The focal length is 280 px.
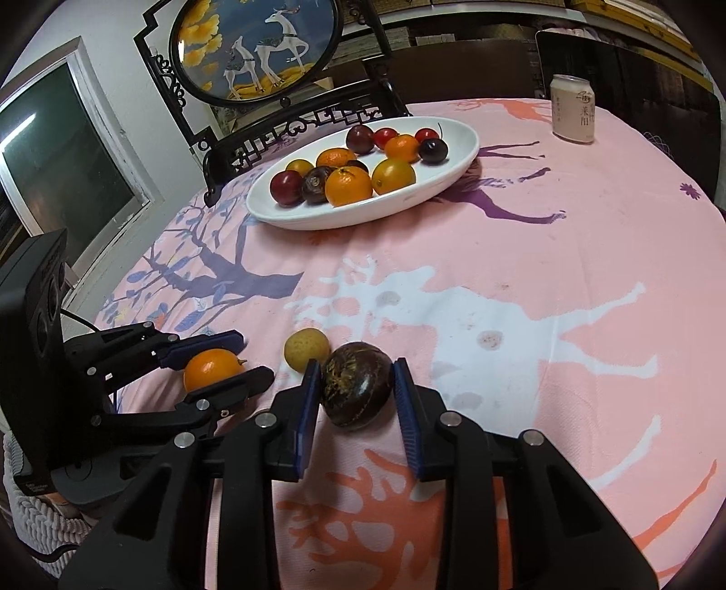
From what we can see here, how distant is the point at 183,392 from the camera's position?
0.555ft

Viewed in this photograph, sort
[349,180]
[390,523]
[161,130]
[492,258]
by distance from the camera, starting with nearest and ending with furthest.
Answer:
[390,523] → [492,258] → [349,180] → [161,130]

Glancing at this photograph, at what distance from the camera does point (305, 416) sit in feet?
0.27

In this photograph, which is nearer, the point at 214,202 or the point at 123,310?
the point at 123,310

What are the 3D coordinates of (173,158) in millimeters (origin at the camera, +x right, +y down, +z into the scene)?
(-919, -676, 1024)

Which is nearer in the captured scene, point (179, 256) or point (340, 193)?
point (340, 193)

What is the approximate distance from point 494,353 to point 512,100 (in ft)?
1.80

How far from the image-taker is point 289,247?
9.56 inches

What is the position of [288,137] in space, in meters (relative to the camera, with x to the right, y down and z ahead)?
(-0.131, -0.290, 0.441)

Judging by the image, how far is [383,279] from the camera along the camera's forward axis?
182 mm

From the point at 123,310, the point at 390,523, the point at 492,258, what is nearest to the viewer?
the point at 390,523

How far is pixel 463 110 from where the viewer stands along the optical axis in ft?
1.28

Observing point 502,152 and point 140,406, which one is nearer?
point 140,406

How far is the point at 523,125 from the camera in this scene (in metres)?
0.30

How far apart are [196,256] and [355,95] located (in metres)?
0.37

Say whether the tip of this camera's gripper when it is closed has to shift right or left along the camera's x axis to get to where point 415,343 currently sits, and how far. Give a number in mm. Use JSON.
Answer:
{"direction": "right", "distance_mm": 29}

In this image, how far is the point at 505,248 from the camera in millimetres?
168

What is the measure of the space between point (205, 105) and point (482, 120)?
145.7 centimetres

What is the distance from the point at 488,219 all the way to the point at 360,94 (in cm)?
36.6

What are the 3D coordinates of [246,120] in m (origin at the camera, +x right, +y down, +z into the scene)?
(-0.594, -0.919, 1.164)

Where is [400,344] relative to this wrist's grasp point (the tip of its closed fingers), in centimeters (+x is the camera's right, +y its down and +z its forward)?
(2.1, -1.0, 1.9)

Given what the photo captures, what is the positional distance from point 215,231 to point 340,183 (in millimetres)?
217

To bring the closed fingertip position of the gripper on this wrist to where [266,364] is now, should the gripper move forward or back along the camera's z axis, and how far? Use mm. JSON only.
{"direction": "forward", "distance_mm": 36}

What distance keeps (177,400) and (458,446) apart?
0.20m

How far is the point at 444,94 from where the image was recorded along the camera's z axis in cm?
84.3

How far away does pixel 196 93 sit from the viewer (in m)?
0.33

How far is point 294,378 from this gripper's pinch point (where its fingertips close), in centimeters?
4.6
